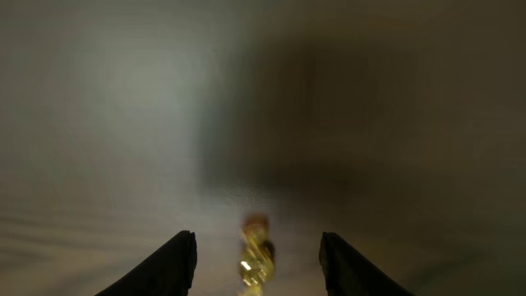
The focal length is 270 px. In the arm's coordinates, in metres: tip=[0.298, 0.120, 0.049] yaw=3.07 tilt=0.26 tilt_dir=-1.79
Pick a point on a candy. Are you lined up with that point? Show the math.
Candy: at (256, 252)
Going straight down, the gripper lands at: (259, 178)
Error right in the picture ≈ 0.000 m
Error up in the picture ≈ -0.049 m
Picture right, in the arm's axes = (cos(yaw), sin(yaw)) = (cos(3.07), sin(3.07)) = (-0.997, 0.072)
Picture up, in the arm's axes = (-sin(yaw), cos(yaw)) = (-0.072, -0.997)
Move = error right · picture right + error up · picture up = 0.000 · (-0.997, 0.072) + (-0.049) · (-0.072, -0.997) = (0.004, 0.049) m
Target = tip + move = (0.298, 0.120) + (0.004, 0.049) = (0.302, 0.169) m
Length of the move = √(0.004² + 0.049²) = 0.049 m
Lined up (within 0.02 m)? 0.049 ≥ 0.02, so no
